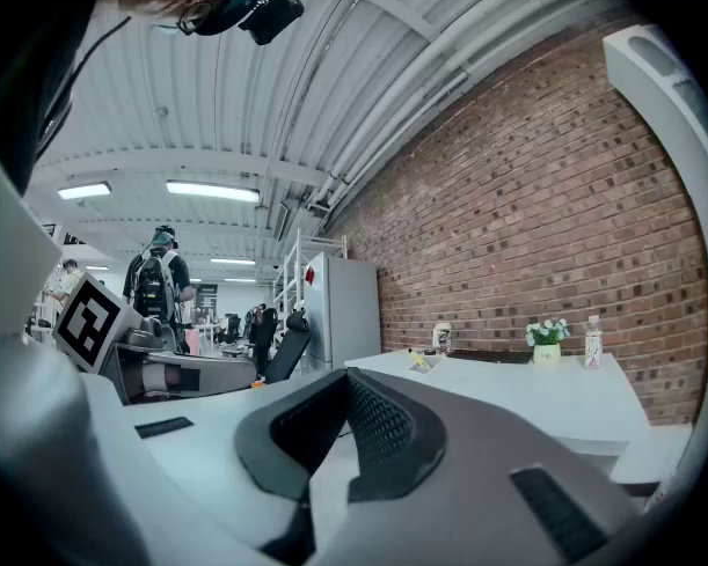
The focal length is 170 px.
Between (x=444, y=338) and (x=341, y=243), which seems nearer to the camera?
(x=444, y=338)

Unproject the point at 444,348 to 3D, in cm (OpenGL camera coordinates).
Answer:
(51.7, -37.6, -90.9)

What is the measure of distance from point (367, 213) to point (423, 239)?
33.47 inches

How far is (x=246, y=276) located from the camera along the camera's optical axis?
3.944 m

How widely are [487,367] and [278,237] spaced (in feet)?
11.343

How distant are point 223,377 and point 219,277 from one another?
477.6 cm

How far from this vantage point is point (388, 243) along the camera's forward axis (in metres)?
1.555

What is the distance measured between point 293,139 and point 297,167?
38.7cm

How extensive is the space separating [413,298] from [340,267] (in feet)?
2.007

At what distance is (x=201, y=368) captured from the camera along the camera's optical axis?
0.370 ft

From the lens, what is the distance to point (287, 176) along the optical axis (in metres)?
1.870

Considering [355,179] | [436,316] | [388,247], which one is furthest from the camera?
[355,179]

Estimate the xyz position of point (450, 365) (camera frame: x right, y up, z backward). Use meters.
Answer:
(0.463, -0.394, -0.742)

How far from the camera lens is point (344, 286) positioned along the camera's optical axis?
1380 mm

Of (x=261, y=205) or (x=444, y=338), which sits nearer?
(x=444, y=338)

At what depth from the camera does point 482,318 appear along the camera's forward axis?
0.843 meters

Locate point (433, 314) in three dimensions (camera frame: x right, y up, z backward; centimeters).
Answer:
(54.3, -21.2, -112.7)

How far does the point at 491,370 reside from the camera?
56.5 cm

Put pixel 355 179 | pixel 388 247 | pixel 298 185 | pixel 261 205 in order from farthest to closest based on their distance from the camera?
1. pixel 298 185
2. pixel 261 205
3. pixel 355 179
4. pixel 388 247

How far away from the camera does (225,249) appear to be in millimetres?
3761

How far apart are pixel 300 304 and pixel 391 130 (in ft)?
5.876

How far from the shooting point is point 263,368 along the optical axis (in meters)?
1.736

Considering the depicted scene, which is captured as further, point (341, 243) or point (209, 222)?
point (209, 222)
